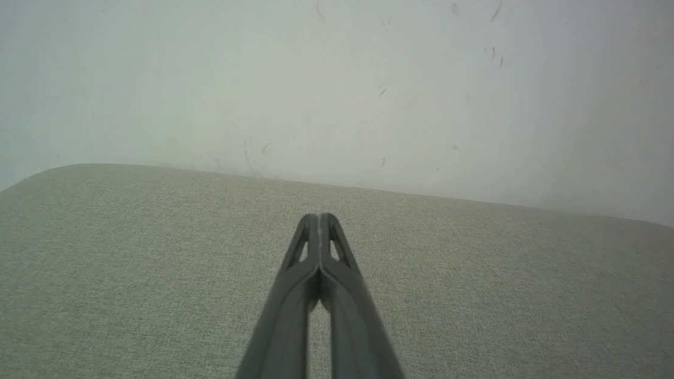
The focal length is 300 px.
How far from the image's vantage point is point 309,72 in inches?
17.16

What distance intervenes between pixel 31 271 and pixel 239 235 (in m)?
0.17

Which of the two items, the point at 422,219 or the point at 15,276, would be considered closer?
the point at 15,276

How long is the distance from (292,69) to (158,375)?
39.1 cm

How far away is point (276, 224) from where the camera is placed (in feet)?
1.05

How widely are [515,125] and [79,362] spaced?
0.60 meters

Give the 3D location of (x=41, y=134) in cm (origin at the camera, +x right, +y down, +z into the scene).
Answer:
(-52.5, -9.7, 48.8)

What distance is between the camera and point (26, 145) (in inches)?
19.57

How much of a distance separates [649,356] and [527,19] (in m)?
0.41

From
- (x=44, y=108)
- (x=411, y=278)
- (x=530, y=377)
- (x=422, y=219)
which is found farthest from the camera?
(x=44, y=108)

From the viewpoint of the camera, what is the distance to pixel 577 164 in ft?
1.77

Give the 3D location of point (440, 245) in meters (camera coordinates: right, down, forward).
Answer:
(0.107, 0.058, 0.311)

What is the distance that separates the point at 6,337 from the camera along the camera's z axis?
0.18 meters

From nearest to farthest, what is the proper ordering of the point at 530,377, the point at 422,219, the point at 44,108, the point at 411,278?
the point at 530,377, the point at 411,278, the point at 422,219, the point at 44,108

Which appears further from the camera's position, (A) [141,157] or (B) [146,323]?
(A) [141,157]

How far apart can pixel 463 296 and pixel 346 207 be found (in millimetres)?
156

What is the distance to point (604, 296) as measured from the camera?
10.58 inches

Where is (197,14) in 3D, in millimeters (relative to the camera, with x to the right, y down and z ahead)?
(-197, -245, 396)

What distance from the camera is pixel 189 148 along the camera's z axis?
1.641ft

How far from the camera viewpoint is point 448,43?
0.42 metres

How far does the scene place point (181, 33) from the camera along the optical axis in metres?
0.41

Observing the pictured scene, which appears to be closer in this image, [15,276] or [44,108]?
[15,276]

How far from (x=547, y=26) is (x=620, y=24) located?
0.12m
